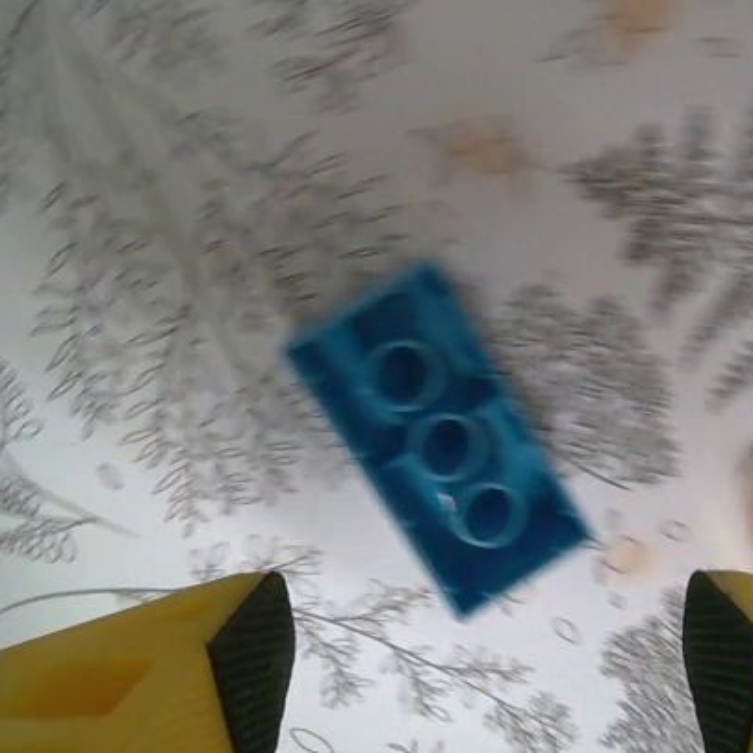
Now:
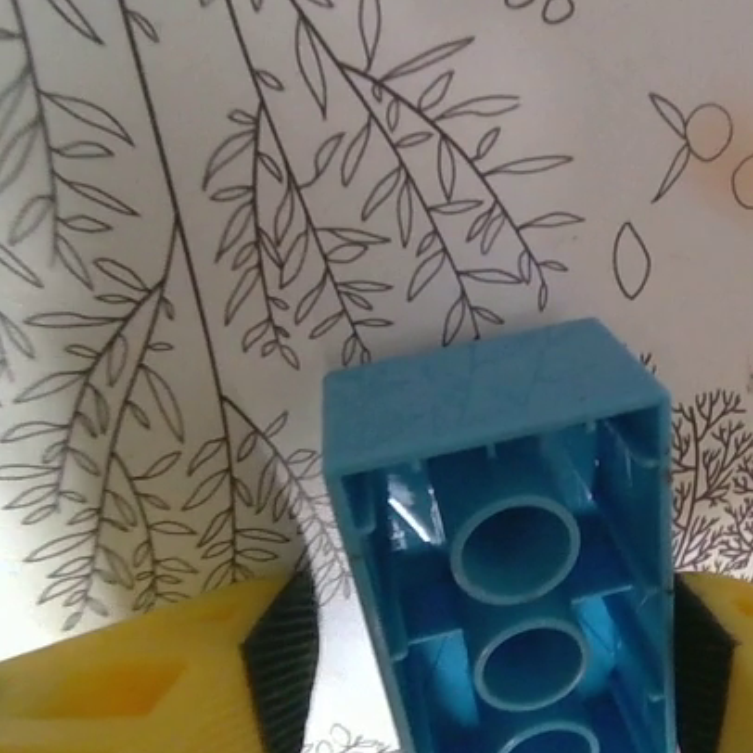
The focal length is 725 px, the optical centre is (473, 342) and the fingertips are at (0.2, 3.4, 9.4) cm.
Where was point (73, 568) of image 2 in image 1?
[180, 493]
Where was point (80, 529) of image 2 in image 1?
[178, 466]
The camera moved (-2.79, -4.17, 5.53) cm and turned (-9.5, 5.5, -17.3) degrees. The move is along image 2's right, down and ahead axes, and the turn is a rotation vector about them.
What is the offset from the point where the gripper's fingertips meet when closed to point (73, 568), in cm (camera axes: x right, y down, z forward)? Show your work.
Match in image 1: (180, 493)
Lens distortion: small
Corrected for the turn = (180, 493) rotated by (9.5, -5.5, 17.3) degrees = (85, 269)
Disparity in y = 269 - 568 = -299 px
Pixels from centre = 269 - 342 = -73 px
Depth = (focal length * move down - pixels from centre * move ahead) / disparity = (725 * (-4.17) - (-73) * 5.53) / (-299) = (-3023.25 - (-403.69)) / (-299) = -2619.56 / (-299) = 8.8 cm
Right of the camera = (x - centre x) * depth / focal length = (73 - 473) * 8.8 / 725 = -4.9 cm
Down from the camera = (y - centre y) * depth / focal length = (568 - 342) * 8.8 / 725 = 2.7 cm
Offset = (right, down, depth) - fingertips = (-4.9, 2.7, 8.8) - (0.2, 3.4, 9.4) = (-5.1, -0.7, -0.6) cm
Between the fingers? no
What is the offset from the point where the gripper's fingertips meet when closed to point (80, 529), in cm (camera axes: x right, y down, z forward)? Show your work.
Match in image 1: (178, 466)
Lens distortion: small
Corrected for the turn = (178, 466) rotated by (9.5, -5.5, 17.3) degrees = (89, 242)
Disparity in y = 242 - 529 = -287 px
Pixels from centre = 242 - 342 = -100 px
Depth = (focal length * move down - pixels from centre * move ahead) / disparity = (725 * (-4.17) - (-100) * 5.53) / (-287) = (-3023.25 - (-553)) / (-287) = -2470.25 / (-287) = 8.6 cm
Right of the camera = (x - centre x) * depth / focal length = (80 - 473) * 8.6 / 725 = -4.7 cm
Down from the camera = (y - centre y) * depth / focal length = (529 - 342) * 8.6 / 725 = 2.2 cm
Offset = (right, down, depth) - fingertips = (-4.7, 2.2, 8.6) - (0.2, 3.4, 9.4) = (-4.9, -1.2, -0.8) cm
Between the fingers? maybe
